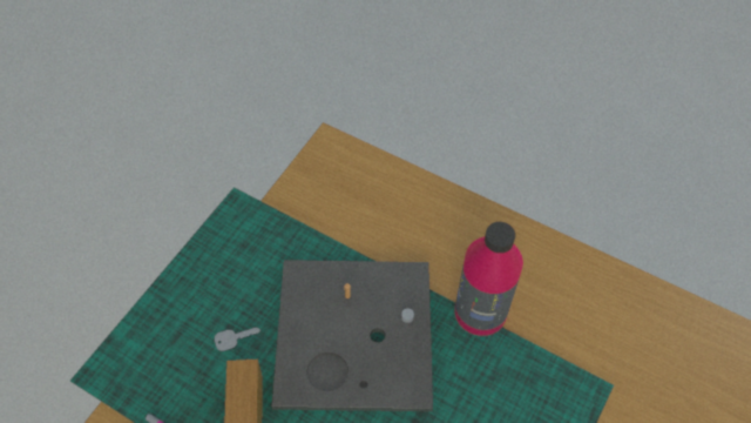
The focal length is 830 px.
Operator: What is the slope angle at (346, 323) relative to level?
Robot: Roughly 0°
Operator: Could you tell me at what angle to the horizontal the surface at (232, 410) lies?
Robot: Roughly 0°
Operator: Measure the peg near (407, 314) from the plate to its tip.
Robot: Roughly 0.8 cm
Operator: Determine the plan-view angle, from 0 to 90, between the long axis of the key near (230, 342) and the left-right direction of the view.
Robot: Roughly 20°
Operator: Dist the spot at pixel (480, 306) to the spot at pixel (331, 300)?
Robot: Roughly 17.9 cm
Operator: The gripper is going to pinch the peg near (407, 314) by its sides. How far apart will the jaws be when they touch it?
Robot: Roughly 1.4 cm
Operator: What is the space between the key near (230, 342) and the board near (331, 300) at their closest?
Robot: Roughly 2.2 cm
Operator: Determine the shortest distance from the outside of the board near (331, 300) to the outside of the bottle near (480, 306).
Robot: Roughly 2.9 cm
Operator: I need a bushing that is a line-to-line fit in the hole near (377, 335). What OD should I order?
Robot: Roughly 1.8 cm
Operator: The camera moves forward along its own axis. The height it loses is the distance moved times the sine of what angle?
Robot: Roughly 56°
